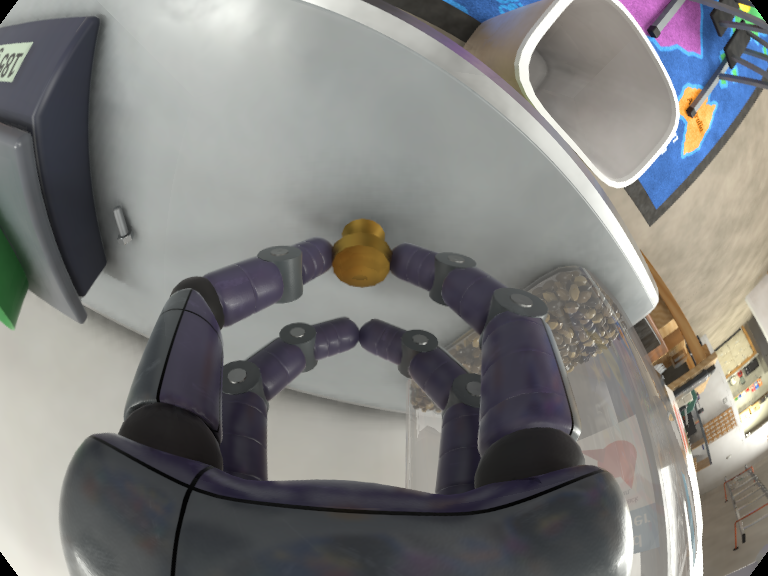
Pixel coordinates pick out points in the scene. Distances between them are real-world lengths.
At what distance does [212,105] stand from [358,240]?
0.110m

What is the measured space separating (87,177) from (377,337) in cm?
24.2

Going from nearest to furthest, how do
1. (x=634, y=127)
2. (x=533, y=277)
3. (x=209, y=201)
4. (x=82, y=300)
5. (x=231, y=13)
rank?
1. (x=231, y=13)
2. (x=209, y=201)
3. (x=533, y=277)
4. (x=82, y=300)
5. (x=634, y=127)

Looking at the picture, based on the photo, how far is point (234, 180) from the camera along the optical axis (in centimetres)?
14.1

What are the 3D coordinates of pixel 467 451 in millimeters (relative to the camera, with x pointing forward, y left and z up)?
(81, -28, -56)

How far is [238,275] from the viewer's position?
0.300 ft

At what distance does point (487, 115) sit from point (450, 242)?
0.277ft

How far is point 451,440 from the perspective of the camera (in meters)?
0.089

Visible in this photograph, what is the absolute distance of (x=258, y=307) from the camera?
0.326 ft

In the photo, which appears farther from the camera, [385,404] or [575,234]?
[385,404]

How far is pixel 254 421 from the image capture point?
8.7 centimetres

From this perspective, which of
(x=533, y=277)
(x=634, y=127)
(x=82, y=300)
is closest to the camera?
(x=533, y=277)

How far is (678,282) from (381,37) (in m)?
3.062

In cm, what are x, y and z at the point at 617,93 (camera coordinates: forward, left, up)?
(43.8, -63.4, 52.8)

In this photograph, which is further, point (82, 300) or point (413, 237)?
point (82, 300)

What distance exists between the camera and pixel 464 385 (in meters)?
0.111

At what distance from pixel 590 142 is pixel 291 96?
0.802 metres

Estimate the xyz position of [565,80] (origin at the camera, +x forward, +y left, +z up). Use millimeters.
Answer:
(628, -619, 708)

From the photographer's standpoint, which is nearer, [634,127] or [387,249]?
[387,249]

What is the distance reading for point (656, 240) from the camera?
1.248 m

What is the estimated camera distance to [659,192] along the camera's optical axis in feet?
3.255

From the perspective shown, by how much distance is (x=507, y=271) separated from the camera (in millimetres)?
196
